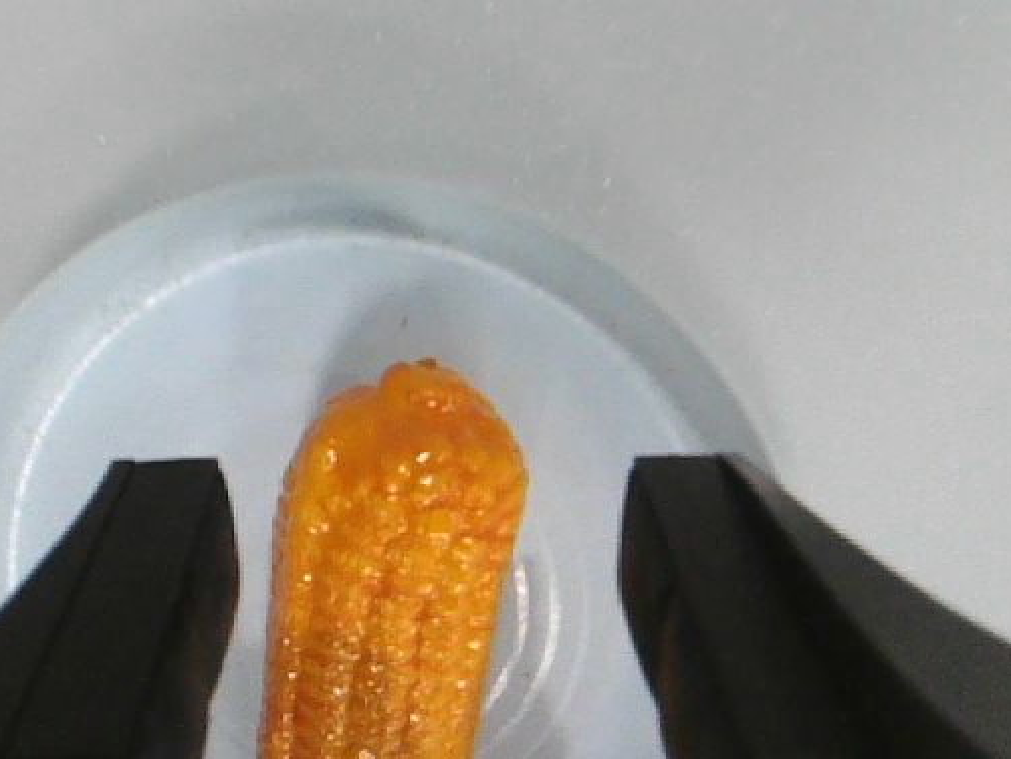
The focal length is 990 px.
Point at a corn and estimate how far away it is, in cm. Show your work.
Position in the image: (402, 497)
Edge pixels: (275, 562), (502, 578)
Size in the image = √((502 − 275)² + (578 − 562)²) = 228 px
True size ≈ 4.0 cm
Distance from the camera = focal length × true size ÷ size in the image = 990 × 4.0 ÷ 228 = 17.4 cm
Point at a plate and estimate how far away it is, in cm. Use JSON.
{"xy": [196, 336], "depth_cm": 21.3}
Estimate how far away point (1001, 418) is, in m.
0.202
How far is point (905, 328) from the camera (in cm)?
20.2
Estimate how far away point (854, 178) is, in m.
0.199
